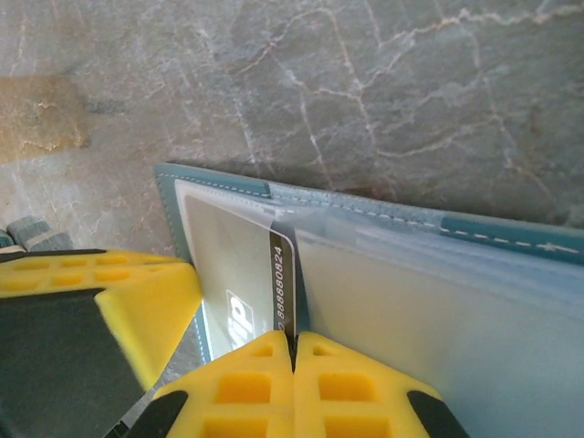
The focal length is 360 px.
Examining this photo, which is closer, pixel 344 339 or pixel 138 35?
pixel 344 339

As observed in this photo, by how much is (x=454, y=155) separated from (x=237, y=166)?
5.9cm

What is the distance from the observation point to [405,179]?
71mm

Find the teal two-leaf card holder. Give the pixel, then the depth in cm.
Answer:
(366, 206), 7.7 cm

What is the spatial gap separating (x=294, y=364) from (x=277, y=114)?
5.7 cm

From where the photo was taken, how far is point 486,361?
0.064 meters

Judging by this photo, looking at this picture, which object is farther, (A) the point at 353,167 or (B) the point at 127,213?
(B) the point at 127,213

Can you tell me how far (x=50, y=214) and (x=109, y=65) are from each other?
167mm

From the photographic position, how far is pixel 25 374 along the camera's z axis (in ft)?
0.292

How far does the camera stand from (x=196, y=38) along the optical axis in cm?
9.3

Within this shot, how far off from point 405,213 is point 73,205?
0.204 m

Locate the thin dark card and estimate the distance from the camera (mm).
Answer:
(281, 274), 93 mm

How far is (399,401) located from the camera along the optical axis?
6.0 cm

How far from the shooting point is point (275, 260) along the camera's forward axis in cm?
9.4

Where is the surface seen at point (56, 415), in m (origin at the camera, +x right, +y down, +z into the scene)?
(-0.064, 0.053, 0.094)

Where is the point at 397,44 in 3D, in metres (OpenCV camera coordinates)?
(0.018, -0.030, 0.063)

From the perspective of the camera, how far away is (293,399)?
61mm

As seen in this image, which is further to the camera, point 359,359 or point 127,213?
point 127,213

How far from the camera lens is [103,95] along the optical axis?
0.136 metres
